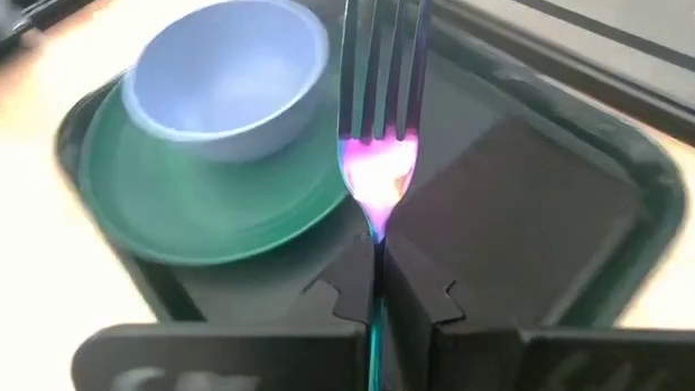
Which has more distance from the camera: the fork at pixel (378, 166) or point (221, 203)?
Point (221, 203)
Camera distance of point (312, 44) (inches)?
11 inches
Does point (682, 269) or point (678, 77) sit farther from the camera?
Point (678, 77)
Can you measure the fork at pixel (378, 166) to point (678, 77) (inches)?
15 inches
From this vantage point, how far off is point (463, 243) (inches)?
11 inches
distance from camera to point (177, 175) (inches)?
13 inches
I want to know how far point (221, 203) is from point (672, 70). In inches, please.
17 inches
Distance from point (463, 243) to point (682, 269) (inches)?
6 inches
